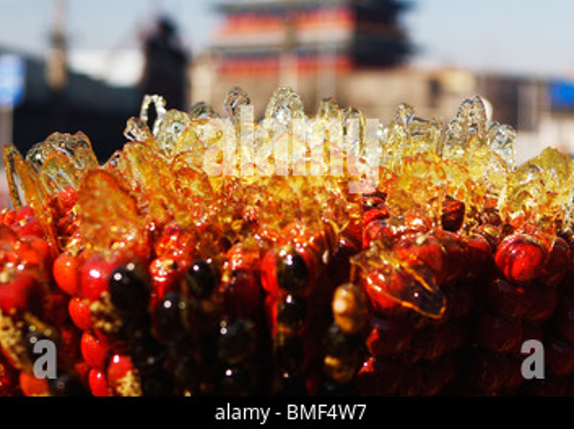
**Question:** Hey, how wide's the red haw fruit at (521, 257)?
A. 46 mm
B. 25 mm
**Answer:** B. 25 mm

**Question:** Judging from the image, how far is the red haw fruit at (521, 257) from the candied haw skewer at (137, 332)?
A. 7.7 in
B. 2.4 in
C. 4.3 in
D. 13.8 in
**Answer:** A. 7.7 in

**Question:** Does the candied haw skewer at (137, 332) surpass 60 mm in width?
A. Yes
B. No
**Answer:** B. No

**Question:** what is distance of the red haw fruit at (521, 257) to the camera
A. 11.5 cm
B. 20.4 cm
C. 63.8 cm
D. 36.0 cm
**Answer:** C. 63.8 cm

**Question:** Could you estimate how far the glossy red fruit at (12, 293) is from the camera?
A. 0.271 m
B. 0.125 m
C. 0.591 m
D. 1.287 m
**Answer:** C. 0.591 m

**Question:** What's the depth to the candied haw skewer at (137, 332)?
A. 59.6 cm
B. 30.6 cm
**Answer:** A. 59.6 cm

